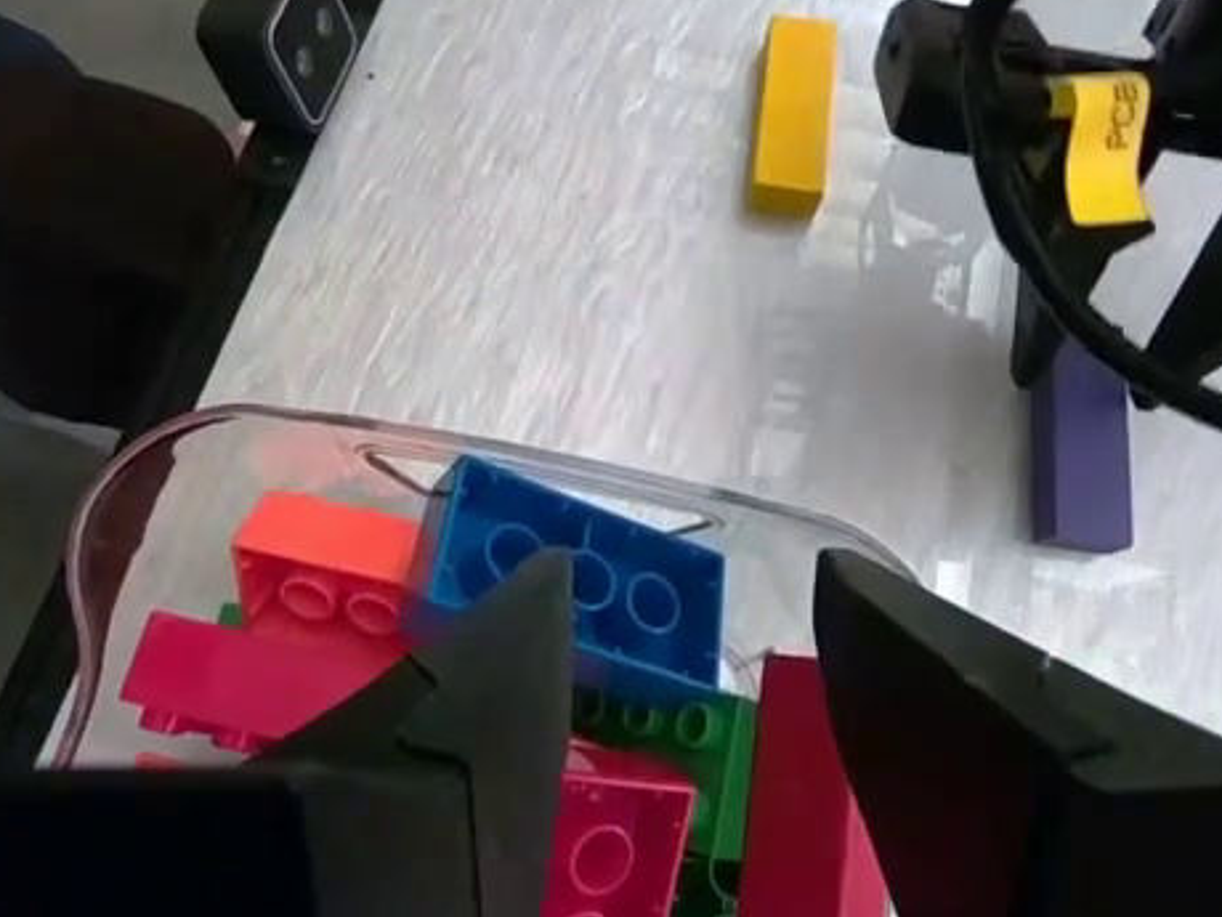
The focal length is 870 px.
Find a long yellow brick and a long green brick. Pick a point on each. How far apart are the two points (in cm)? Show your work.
Long yellow brick: at (800, 54), depth ≈ 32.1 cm
Long green brick: at (699, 734), depth ≈ 18.1 cm
Gap in the image plane ≈ 21.4 cm
Depth gap = 32.1 − 18.1 = 14.0 cm
Total distance = √(gap in the image plane² + depth gap²) = √(21.4² + 14.0²) = 25.6 cm
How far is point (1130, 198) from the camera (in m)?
0.206
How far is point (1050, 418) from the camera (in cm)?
28.2
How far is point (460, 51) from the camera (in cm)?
33.0
